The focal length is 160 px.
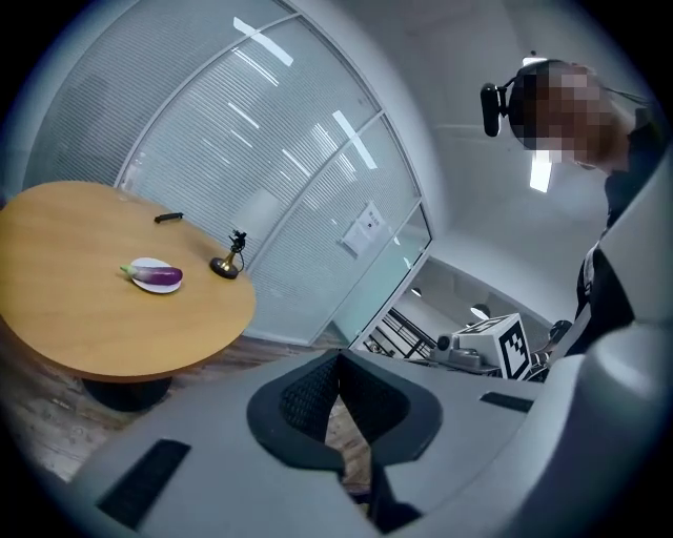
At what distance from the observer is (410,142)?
129.8 centimetres

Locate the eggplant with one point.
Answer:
(161,275)

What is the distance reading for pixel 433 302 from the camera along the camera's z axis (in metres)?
4.873

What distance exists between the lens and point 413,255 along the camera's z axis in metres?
2.238

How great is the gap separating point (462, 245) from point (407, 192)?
123.6cm

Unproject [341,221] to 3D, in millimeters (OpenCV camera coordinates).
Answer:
(37, -426, 1338)

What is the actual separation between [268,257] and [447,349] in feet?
3.975

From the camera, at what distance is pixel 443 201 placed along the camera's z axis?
196.5 cm

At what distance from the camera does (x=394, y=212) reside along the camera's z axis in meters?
1.617

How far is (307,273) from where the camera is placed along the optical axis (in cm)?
140.2

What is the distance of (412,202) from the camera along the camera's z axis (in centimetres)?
170.4

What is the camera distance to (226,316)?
414 millimetres

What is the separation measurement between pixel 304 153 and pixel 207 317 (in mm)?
1120

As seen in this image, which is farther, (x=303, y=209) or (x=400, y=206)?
(x=400, y=206)

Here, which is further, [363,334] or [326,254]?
[363,334]

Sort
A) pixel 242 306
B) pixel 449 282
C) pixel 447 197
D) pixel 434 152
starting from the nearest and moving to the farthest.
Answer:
pixel 242 306
pixel 434 152
pixel 447 197
pixel 449 282

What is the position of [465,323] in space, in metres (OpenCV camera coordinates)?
(4.131, 1.705, 4.174)

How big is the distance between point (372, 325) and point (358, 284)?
91.1 centimetres
